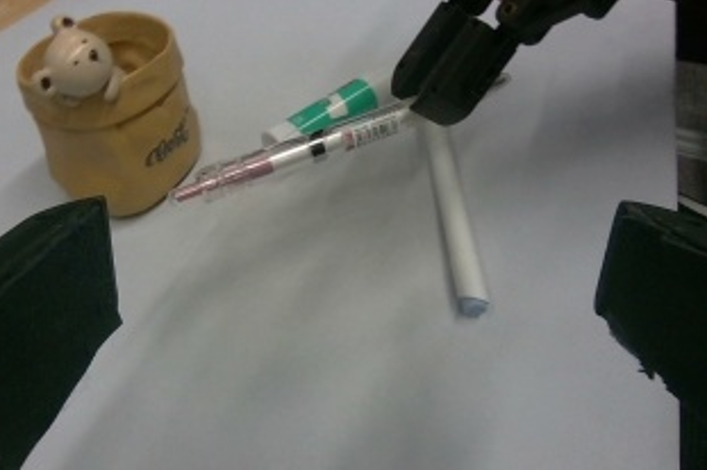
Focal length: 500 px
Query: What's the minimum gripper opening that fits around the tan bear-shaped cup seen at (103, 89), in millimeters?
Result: 73 mm
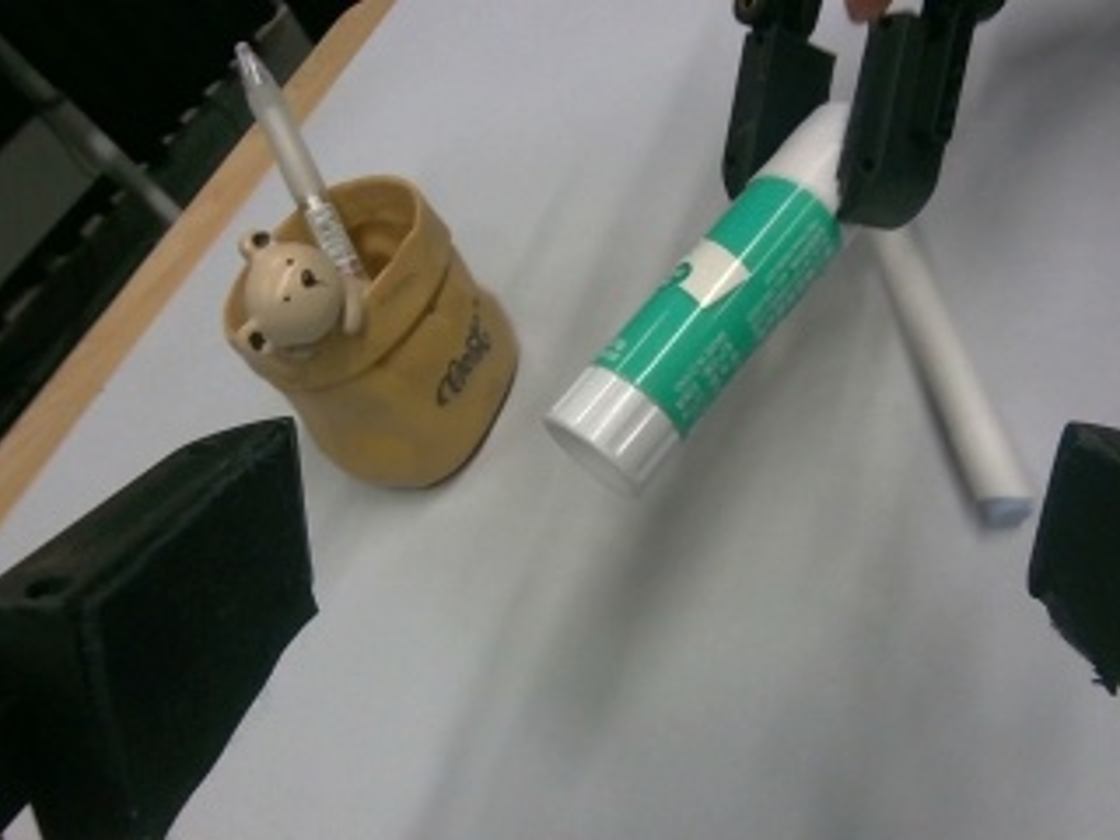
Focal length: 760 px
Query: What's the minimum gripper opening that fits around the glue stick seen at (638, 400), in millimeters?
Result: 23 mm
